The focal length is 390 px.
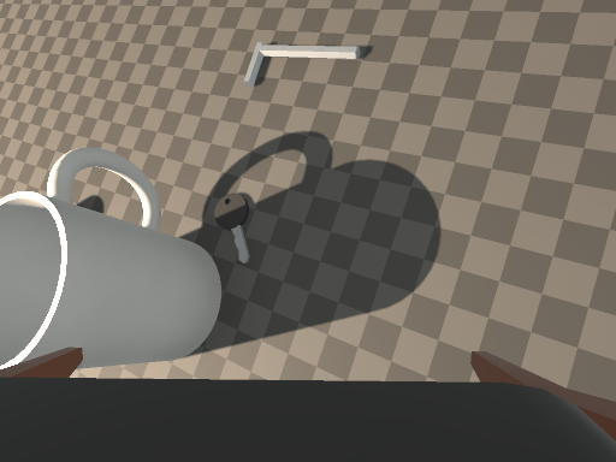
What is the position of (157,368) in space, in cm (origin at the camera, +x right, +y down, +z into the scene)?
(-9.2, 8.4, 23.9)

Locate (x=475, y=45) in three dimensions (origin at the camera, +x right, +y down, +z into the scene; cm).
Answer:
(8.9, -9.8, 20.9)

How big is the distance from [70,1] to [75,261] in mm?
349

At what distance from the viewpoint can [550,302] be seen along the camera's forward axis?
16.9cm

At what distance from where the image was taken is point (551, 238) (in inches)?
6.86

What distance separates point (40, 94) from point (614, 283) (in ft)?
1.449

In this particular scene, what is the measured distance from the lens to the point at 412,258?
196 millimetres

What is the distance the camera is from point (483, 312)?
17.8 centimetres

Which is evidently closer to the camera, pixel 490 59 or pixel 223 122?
pixel 490 59

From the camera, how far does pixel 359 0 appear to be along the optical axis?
9.63 inches

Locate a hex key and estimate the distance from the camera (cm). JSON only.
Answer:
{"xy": [295, 53], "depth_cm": 24.8}

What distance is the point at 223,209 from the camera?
243 millimetres

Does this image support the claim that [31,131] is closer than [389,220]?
No

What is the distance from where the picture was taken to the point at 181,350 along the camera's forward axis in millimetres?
221

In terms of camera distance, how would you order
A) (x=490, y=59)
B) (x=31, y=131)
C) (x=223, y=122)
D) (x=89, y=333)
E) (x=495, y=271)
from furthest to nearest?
(x=31, y=131), (x=223, y=122), (x=490, y=59), (x=495, y=271), (x=89, y=333)

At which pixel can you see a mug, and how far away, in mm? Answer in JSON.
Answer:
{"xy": [102, 276], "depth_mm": 160}

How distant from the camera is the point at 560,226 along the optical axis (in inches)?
6.86

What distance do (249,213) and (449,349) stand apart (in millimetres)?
133

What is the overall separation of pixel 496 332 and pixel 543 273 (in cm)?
3.3
